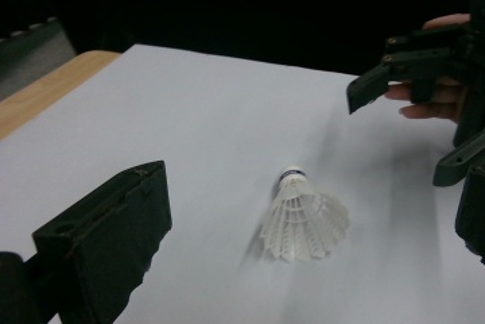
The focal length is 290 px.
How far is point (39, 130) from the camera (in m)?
0.31
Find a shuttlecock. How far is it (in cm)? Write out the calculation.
Location: (305, 219)
Edge pixels: (273, 201), (331, 249)
Apparent span = sqrt((331 - 273)^2 + (249 - 201)^2) = 75 px
Physical span ≈ 6.3 cm
Distance = focal length * physical span / apparent span = 290 * 6.3 / 75 = 24.4 cm
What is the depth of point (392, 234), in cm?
24.1
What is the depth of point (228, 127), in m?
0.33
